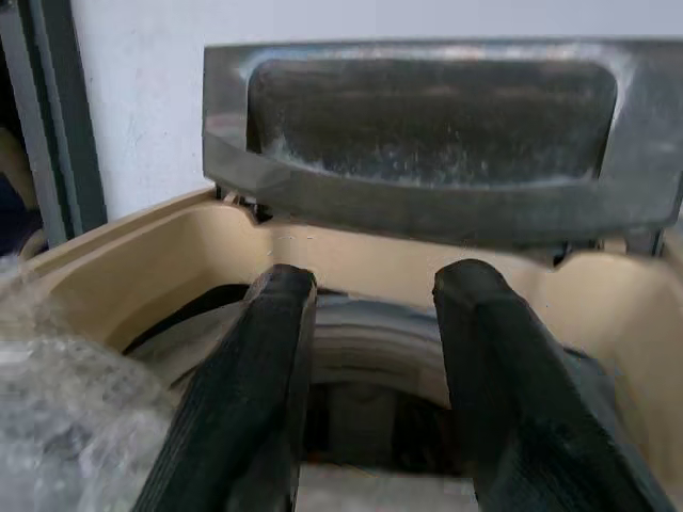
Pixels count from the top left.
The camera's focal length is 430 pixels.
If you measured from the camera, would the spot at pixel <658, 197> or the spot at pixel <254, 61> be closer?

Going with the spot at pixel <658, 197>.

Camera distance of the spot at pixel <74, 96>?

Looks like 69.1 cm.

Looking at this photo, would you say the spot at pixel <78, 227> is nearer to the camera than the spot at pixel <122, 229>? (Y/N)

N.

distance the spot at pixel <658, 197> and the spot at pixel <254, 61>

Close to 37.7 cm.

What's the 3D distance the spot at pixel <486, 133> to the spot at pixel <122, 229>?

Estimated: 33.5 cm.

